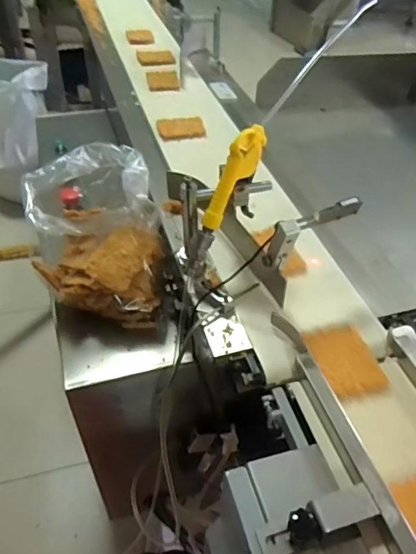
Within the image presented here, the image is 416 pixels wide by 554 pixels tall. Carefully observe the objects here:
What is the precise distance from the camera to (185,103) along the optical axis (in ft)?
3.392

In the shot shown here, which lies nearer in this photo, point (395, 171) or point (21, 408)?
point (395, 171)

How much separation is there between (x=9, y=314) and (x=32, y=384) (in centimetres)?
29.2

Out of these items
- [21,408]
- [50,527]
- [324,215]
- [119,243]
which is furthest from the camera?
[21,408]

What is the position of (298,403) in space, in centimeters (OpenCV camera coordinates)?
(9.7, 13.5, 50.1)

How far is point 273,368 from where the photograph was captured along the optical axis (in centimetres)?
53.7

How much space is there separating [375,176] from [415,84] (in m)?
0.362

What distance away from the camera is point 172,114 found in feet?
3.256

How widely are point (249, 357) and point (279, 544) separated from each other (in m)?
0.209

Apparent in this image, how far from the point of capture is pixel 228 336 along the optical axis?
0.569m

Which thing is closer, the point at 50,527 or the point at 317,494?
the point at 317,494

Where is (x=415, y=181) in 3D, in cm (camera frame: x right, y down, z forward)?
(37.4, -17.0, 86.5)

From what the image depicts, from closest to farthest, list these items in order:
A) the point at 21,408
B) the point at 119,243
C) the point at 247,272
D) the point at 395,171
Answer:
the point at 247,272 < the point at 119,243 < the point at 395,171 < the point at 21,408

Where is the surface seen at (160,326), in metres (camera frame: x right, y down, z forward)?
(-0.069, 0.075, 0.715)

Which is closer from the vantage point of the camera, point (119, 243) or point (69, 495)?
point (119, 243)

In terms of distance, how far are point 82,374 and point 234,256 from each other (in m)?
0.263

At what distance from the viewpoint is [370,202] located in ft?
2.627

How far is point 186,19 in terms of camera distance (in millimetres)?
1120

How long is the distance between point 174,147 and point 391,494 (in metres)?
0.698

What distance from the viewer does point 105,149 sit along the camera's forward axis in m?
0.727

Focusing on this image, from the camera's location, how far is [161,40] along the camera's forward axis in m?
1.311

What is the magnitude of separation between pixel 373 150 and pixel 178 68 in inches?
19.10

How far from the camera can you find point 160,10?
60.41 inches
